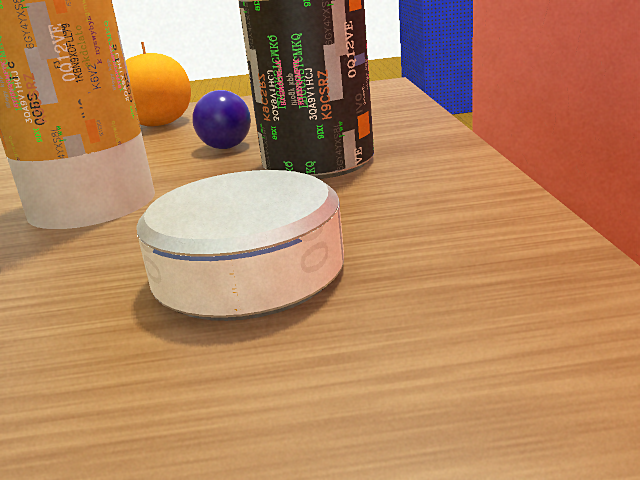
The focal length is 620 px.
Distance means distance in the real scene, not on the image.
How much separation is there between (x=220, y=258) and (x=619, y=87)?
0.290 meters

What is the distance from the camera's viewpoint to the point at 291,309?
24.3 cm

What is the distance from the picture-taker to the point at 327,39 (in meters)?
0.345

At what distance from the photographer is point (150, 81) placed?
51.6 cm

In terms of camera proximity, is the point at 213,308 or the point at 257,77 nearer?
the point at 213,308

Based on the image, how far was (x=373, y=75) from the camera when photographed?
13.862 ft

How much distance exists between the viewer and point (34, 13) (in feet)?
0.989

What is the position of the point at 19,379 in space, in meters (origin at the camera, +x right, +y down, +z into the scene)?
(-0.106, 0.049, 0.218)

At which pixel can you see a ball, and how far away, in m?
[221,119], 0.437 m

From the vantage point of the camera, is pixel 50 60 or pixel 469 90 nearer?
pixel 50 60

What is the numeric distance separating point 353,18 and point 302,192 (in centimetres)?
14.1

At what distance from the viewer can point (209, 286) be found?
0.230 metres

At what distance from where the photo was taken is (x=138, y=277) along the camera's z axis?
282 mm

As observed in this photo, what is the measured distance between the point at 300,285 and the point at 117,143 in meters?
0.165

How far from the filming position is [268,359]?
21.4 centimetres

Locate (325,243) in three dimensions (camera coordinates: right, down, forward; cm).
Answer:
(0.2, 0.1, 24.3)

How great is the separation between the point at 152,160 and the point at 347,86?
0.172 m

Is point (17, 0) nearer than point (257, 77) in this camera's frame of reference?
Yes
